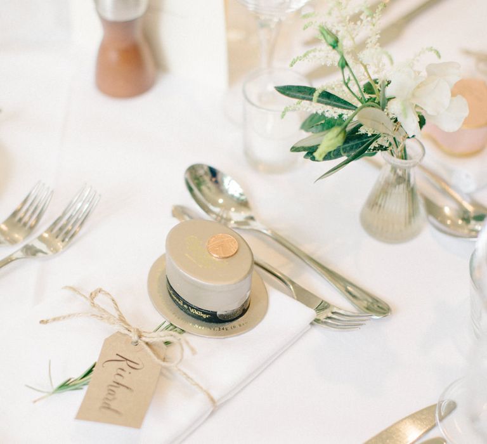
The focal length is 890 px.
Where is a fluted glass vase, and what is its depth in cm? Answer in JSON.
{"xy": [396, 198], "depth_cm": 63.0}
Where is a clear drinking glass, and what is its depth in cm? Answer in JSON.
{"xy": [270, 121], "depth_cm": 69.1}
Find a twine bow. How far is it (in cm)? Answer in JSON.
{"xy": [134, 332], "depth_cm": 54.9}
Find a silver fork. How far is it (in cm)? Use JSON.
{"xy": [298, 292], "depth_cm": 60.3}
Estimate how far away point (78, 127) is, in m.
0.74
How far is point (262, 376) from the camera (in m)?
0.57
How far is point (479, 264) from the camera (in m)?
0.51
